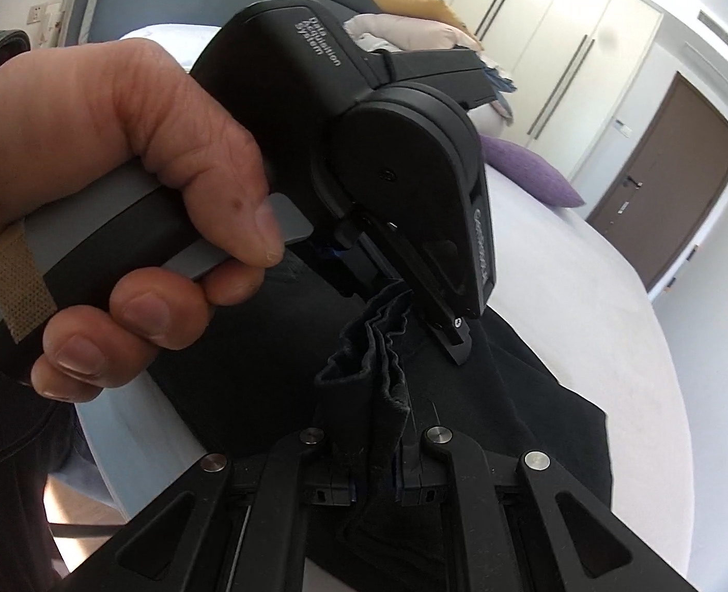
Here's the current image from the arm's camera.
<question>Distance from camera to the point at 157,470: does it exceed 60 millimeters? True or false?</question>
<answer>True.</answer>
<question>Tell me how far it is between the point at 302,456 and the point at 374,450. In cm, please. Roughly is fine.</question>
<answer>About 2 centimeters.</answer>
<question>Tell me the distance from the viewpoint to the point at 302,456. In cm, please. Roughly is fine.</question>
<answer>About 7 centimeters.</answer>
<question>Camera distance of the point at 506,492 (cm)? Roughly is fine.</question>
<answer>About 6 centimeters.</answer>
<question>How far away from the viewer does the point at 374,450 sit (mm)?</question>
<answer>About 78 millimeters.</answer>
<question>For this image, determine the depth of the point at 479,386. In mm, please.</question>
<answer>About 177 millimeters.</answer>
